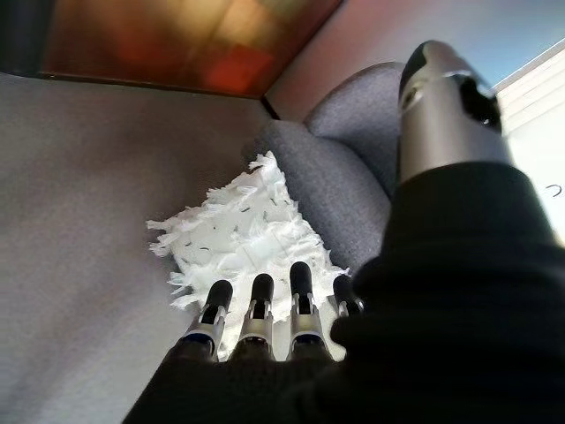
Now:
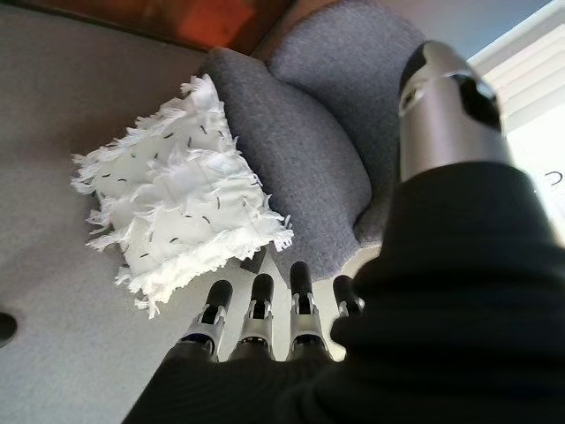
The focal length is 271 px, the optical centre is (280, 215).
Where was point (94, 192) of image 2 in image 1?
[170, 254]
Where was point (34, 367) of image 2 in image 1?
out of view
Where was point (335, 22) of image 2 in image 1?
[368, 87]
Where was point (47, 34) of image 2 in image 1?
[104, 106]
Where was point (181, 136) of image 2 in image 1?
[257, 210]
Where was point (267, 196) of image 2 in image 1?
[328, 252]
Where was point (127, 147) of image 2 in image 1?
[207, 219]
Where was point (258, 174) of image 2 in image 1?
[319, 233]
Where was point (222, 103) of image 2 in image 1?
[283, 173]
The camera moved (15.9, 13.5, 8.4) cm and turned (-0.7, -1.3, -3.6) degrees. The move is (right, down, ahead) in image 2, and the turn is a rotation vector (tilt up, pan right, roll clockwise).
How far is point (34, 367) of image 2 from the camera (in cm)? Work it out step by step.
Match in image 1: out of view, so can't triangulate
Estimated depth ≈ 48.1 cm
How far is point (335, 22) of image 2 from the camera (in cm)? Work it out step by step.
Match in image 1: (368, 87)
Lens distortion: small
With the camera's turn undone = (368, 87) rotated by (0.7, 1.3, 3.6) degrees = (383, 88)
Shift in y = 88 - 22 = 66 px
Pixels from centre = 88 - 215 = -127 px
Depth = (focal length · move down - pixels from centre · move ahead) / shift = (271 · 13.5 - (-127) · 8.4) / 66 = (3658.5 - (-1066.8)) / 66 = 4725.3 / 66 = 71.6 cm
